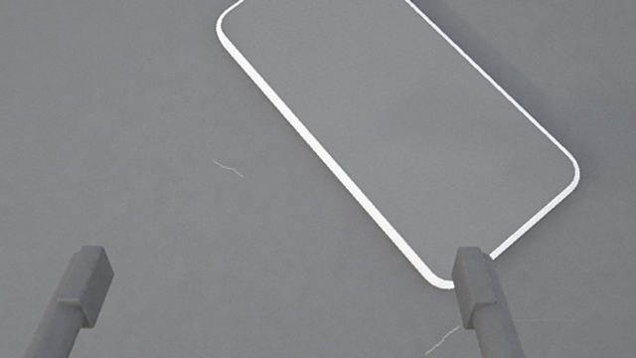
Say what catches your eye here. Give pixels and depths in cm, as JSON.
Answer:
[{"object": "phone", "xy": [403, 122], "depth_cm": 20.2}]

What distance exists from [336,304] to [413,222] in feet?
0.139

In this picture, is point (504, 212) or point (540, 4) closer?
point (504, 212)

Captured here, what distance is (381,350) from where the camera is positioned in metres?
0.187

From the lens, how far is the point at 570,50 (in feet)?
0.706

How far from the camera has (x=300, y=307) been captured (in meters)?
0.193

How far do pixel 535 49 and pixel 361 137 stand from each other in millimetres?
85

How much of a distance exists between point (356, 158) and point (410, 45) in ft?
0.178

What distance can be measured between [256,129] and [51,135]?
0.293 feet

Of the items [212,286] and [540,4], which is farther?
[540,4]

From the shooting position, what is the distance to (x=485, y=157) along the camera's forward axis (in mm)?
196

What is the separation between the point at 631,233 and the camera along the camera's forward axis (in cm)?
19.2

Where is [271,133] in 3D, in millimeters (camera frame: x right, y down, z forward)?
(-19, -19, 214)

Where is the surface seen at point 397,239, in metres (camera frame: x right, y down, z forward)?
(0.030, 0.022, 0.191)

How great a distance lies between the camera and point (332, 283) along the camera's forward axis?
195 mm

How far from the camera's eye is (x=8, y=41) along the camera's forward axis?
23.6cm

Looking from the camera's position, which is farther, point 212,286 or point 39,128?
point 39,128

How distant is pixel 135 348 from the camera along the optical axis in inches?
7.61
